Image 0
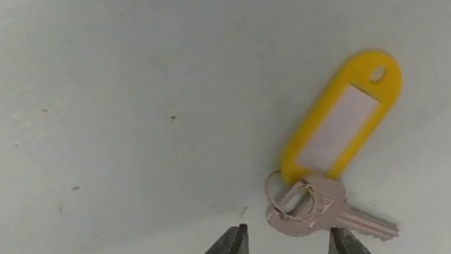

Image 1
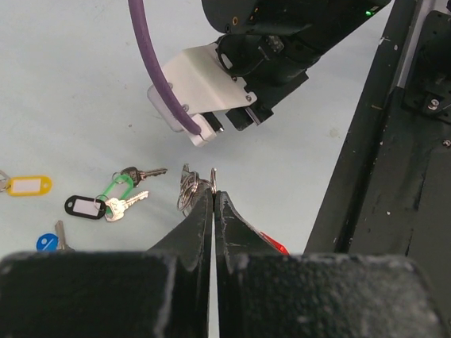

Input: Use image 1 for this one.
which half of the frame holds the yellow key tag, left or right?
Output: left
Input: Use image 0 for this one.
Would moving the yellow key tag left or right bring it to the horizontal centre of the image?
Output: left
